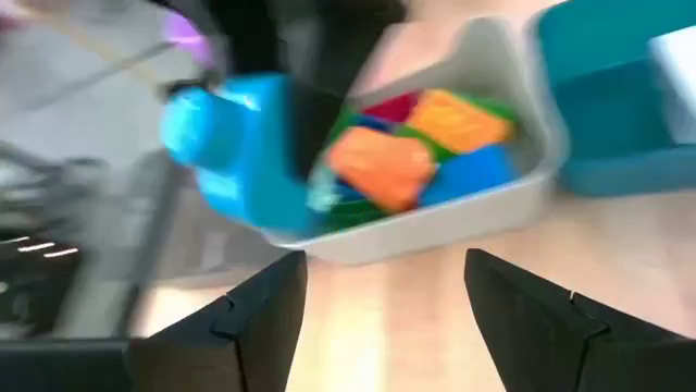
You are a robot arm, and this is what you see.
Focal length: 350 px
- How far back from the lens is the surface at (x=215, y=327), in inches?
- 2.4 inches
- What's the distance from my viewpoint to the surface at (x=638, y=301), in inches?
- 8.1 inches
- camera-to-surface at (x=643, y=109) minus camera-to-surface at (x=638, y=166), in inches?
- 2.4 inches
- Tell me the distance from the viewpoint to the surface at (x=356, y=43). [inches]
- 5.5 inches
